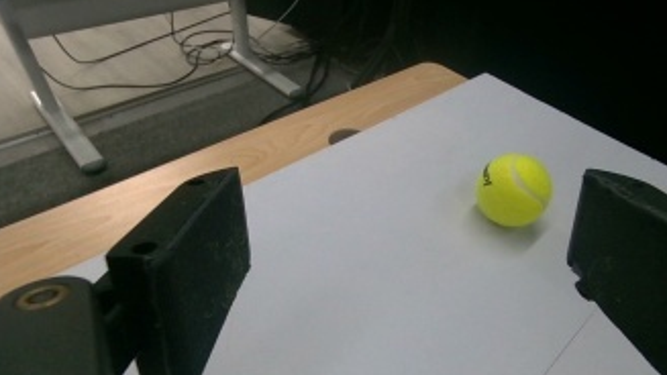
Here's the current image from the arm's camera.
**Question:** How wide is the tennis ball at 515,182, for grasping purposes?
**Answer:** I'd say 64 mm.

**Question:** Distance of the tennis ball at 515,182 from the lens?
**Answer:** 377 mm from the camera.

